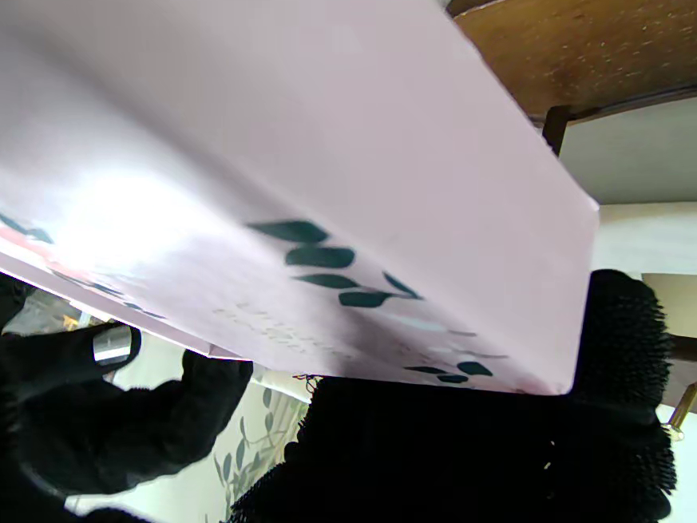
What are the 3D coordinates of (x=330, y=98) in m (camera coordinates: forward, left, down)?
(0.052, 0.002, -0.019)

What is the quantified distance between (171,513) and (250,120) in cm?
97.0

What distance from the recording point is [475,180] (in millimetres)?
66

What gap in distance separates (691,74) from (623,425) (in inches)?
9.57

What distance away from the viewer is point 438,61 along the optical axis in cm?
6.2

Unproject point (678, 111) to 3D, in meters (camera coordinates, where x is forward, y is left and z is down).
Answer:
(0.279, -0.216, -0.098)

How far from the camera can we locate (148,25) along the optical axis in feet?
0.138

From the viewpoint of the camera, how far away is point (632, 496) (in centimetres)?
8.1

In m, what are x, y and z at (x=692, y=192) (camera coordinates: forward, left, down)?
(0.377, -0.306, -0.061)

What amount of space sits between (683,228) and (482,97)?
0.434 meters

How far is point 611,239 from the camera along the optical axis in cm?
43.2

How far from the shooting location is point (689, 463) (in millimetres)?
326

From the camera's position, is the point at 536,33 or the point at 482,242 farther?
the point at 536,33

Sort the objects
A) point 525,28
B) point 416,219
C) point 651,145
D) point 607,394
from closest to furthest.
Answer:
1. point 416,219
2. point 607,394
3. point 525,28
4. point 651,145

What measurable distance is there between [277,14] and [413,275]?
0.035m

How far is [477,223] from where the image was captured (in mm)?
66

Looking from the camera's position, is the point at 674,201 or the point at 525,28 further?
the point at 674,201

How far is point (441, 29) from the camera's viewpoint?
0.204 ft

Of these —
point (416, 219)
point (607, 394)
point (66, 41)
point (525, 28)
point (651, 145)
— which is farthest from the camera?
point (651, 145)

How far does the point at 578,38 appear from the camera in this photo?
0.238 metres

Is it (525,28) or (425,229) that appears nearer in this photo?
(425,229)

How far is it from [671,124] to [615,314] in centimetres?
28.6

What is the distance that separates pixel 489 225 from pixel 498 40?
0.781 feet
